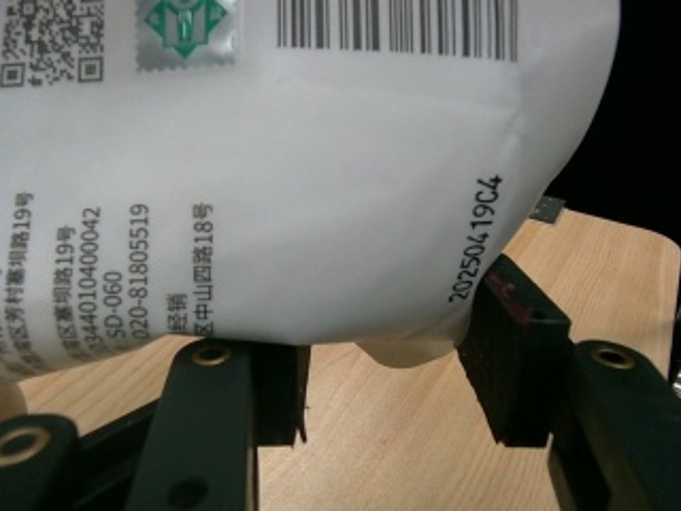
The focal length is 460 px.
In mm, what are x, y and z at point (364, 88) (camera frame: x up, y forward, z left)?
(22, 61, -3)

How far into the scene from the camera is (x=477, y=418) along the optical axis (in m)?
0.205

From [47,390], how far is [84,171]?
0.198 m

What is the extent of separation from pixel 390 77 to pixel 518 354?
0.045 meters

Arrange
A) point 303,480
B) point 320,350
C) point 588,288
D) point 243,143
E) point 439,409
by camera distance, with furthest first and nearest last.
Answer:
point 588,288 → point 320,350 → point 439,409 → point 303,480 → point 243,143

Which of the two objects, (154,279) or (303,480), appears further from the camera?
(303,480)

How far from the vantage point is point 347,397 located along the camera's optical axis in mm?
213

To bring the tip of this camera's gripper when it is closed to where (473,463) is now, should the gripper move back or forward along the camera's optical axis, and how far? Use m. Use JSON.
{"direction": "forward", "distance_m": 0.073}

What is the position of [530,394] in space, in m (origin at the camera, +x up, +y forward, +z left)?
(-0.022, 0.073, -0.030)

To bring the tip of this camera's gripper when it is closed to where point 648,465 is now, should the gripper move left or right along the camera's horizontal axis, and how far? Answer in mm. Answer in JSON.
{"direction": "right", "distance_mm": 24}

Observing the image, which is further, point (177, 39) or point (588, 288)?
point (588, 288)

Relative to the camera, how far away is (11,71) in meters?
0.062

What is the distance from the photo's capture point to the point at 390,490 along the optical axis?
0.176 meters

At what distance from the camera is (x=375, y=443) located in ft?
0.633

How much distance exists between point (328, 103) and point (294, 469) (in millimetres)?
161

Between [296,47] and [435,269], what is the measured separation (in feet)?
0.120

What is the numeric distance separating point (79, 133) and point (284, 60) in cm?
2.9

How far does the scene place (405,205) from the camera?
0.064 m

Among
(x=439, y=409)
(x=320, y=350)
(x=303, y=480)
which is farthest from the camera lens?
(x=320, y=350)

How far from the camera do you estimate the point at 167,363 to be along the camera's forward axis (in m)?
0.229

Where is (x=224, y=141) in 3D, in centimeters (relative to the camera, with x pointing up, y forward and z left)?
(1.5, 6.1, 1.5)

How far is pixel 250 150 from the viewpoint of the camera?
0.199 feet

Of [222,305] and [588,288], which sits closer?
[222,305]

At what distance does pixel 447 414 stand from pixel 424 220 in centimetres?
16.5

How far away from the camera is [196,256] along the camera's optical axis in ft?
0.201

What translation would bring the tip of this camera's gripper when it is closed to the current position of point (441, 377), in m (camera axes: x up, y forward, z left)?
(-0.052, 0.111, -0.040)

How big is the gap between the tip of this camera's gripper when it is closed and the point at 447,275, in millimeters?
44
